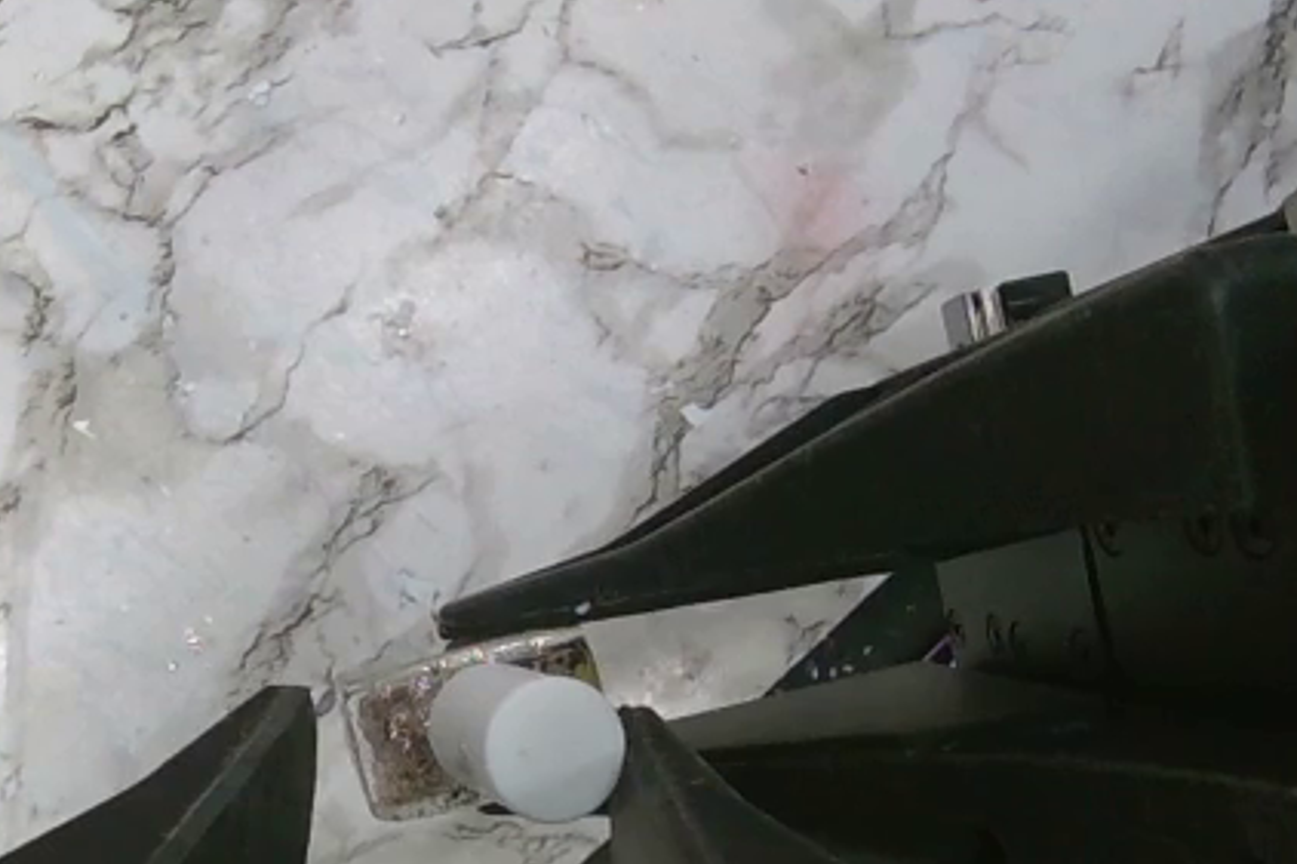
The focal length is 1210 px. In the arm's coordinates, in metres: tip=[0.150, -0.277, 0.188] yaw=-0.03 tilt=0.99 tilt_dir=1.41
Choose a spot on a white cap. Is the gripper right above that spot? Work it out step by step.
White cap: pixel (533, 739)
Going straight down, the gripper lands at: (451, 735)
Error right in the picture ≈ 0.004 m
Error up in the picture ≈ 0.000 m
Picture right, in the arm's axes = (cos(yaw), sin(yaw)) = (cos(-0.03), sin(-0.03)) = (1.000, -0.030)
Picture up, in the arm's axes = (-sin(yaw), cos(yaw)) = (0.030, 1.000)
Move = error right · picture right + error up · picture up = 0.004 · (1.000, -0.030) + 0.000 · (0.030, 1.000) = (0.004, 0.000) m
Goal = tip + move = (0.150, -0.277) + (0.004, 0.000) = (0.154, -0.277) m
Length of the move = √(0.004² + 0.000²) = 0.004 m
Lined up (within 0.02 m)? 0.004 < 0.02, so yes
